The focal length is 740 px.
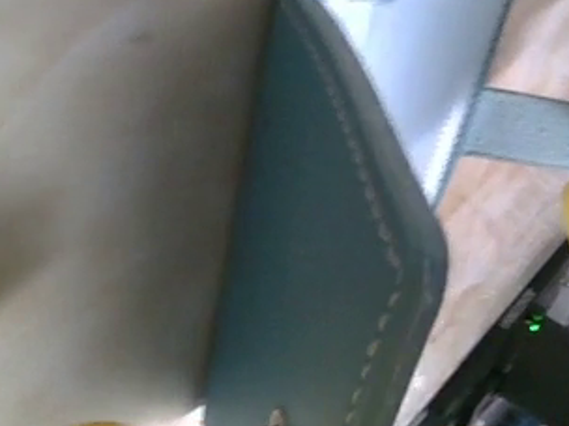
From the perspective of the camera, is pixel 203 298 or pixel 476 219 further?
pixel 476 219

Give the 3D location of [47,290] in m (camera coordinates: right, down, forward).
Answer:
(-0.034, 0.011, 0.108)

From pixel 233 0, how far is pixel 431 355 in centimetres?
27.3

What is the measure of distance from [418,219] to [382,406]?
23 mm

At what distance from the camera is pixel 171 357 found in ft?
0.483

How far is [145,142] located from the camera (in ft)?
0.356

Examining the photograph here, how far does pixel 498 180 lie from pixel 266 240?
0.606 ft

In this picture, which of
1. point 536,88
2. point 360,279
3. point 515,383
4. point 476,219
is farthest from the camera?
point 515,383

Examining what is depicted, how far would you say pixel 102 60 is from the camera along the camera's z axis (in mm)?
94

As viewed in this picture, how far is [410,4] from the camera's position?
14.5 centimetres

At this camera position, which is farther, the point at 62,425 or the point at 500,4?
the point at 500,4

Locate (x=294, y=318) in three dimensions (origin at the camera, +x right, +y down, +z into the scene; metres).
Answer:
(0.002, 0.016, 0.110)

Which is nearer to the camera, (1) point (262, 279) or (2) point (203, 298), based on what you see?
(1) point (262, 279)

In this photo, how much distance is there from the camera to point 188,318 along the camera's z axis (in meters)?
0.145

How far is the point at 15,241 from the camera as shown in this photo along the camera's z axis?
0.321 feet

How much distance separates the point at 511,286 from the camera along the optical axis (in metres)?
0.429

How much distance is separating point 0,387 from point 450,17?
0.117 m

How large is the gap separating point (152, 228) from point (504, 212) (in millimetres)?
231

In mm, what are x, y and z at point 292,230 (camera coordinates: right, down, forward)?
(1, 3, 110)

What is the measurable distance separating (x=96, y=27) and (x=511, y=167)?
0.755ft

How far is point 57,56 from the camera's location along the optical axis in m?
0.088

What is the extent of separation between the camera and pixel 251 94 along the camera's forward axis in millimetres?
124

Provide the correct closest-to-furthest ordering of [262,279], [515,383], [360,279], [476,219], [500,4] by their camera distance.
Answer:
1. [360,279]
2. [262,279]
3. [500,4]
4. [476,219]
5. [515,383]
